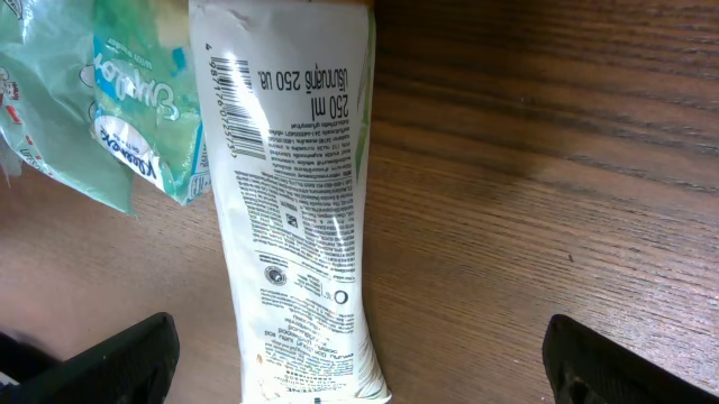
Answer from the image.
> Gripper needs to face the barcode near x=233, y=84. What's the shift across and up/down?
Left by 0.029m, up by 0.060m
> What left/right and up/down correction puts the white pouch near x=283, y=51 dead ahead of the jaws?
Left by 0.016m, up by 0.068m
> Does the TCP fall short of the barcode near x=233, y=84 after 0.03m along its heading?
No
